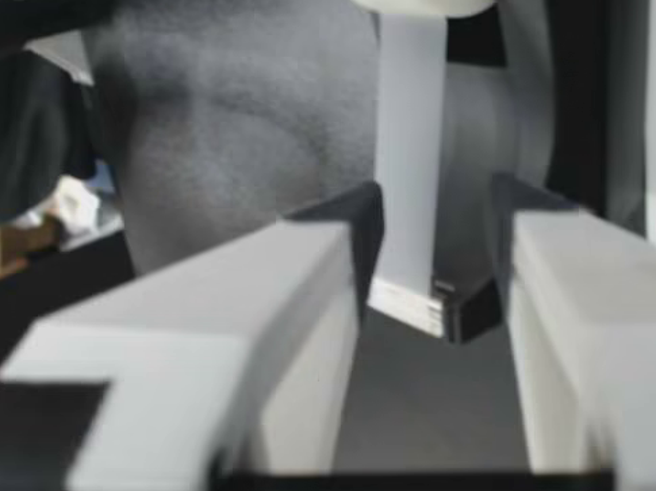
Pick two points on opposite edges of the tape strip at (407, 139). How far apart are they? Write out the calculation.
True span ≈ 6.5 cm
Edge pixels: (407, 322), (408, 18)
Span in the image = √((408 − 407)² + (322 − 18)²) = 304 px
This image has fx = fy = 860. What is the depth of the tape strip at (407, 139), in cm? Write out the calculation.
Distance = focal length × true span ÷ span in the image = 860 × 6.5 ÷ 304 = 18.4 cm
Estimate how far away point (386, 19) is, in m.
0.177
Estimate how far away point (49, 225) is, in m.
2.357
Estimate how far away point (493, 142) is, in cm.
18.6
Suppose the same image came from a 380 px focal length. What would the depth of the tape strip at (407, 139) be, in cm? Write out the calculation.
Distance = focal length × true span ÷ span in the image = 380 × 6.5 ÷ 304 = 8.1 cm
